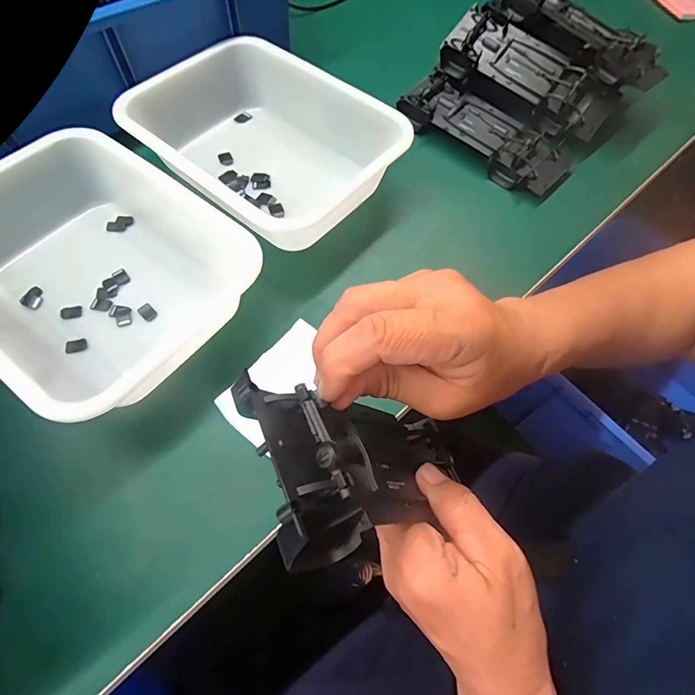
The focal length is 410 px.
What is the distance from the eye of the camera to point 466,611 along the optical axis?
18.4cm

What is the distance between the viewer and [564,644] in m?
0.261

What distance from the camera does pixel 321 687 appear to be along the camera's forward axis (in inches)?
15.48

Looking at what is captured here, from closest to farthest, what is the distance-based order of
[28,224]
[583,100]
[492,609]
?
[492,609] → [28,224] → [583,100]

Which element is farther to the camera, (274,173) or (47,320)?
(274,173)

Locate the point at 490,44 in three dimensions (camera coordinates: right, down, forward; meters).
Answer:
(0.160, -0.339, 0.464)

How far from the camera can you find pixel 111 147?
14.27 inches

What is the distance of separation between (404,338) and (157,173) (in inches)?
11.66

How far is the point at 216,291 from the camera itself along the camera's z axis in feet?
1.165

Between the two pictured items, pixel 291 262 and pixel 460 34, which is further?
pixel 460 34

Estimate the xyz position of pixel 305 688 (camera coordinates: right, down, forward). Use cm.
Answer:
(-4.0, 32.1, 39.0)

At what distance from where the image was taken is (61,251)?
382 millimetres

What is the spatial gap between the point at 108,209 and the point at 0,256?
9.9 cm

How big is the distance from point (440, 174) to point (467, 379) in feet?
1.071

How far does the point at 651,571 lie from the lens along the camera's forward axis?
228 millimetres

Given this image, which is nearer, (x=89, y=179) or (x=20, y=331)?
(x=20, y=331)

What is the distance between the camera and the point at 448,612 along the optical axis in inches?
7.32

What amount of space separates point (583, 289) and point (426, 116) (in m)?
0.300

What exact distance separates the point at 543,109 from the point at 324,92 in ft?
0.789

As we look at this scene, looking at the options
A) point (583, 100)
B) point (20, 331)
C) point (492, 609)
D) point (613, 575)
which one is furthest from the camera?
point (583, 100)

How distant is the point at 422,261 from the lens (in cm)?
40.3

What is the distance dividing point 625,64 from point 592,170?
4.32 inches

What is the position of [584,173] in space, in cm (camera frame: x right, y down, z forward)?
(25.5, -18.7, 44.5)
